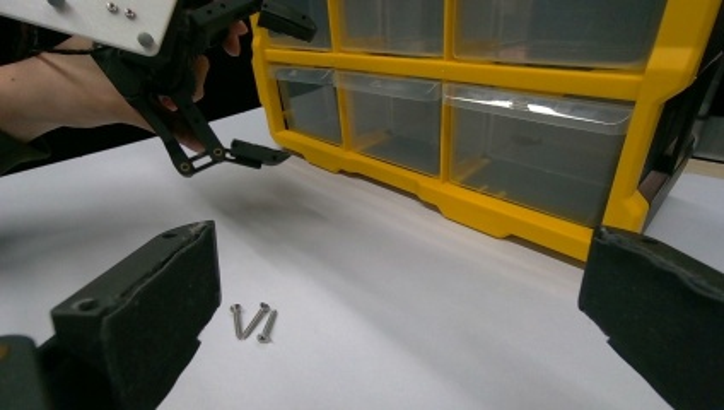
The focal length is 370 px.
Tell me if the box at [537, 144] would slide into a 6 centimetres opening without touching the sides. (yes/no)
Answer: No.
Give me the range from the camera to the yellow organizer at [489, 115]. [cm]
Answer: The camera is 25.5 centimetres from the yellow organizer at [489, 115].
